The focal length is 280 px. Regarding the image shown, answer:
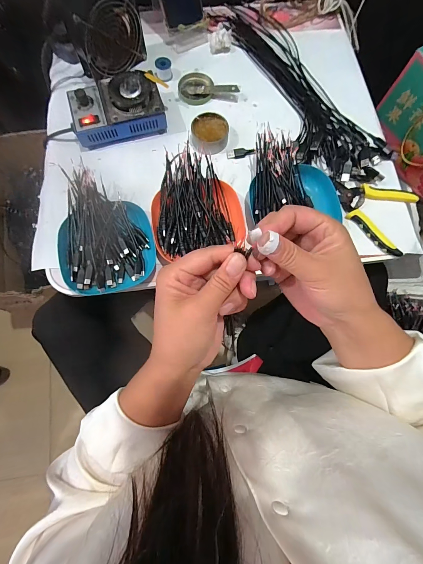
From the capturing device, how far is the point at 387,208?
46.2cm

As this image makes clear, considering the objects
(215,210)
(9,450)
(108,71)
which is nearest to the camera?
(215,210)

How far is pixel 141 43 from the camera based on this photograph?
51.4 cm

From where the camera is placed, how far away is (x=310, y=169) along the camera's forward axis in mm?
453

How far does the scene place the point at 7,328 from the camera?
2.908 ft

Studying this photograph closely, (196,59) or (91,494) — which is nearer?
(91,494)

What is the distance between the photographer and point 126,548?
184mm

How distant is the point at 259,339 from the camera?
670mm

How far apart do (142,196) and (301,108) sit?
336 millimetres

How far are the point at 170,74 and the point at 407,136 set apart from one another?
62.4 cm

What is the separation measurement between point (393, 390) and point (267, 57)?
2.003ft

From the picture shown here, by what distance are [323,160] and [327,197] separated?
0.087m

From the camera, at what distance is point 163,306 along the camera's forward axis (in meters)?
0.229

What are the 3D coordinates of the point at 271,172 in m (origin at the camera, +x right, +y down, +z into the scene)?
(0.093, -0.168, 0.426)

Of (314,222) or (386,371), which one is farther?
(386,371)

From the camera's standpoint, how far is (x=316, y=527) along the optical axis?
18.2 cm

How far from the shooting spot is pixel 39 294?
64.5 cm

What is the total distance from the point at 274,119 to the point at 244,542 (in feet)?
1.906

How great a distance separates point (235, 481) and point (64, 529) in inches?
6.11

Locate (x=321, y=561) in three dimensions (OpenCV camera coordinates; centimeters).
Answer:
(6.6, 16.7, 16.6)

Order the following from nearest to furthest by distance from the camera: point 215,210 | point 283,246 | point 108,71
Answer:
point 283,246 → point 215,210 → point 108,71

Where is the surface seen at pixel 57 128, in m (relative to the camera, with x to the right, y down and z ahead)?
(-0.277, -0.276, 0.498)

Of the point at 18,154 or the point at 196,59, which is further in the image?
the point at 18,154
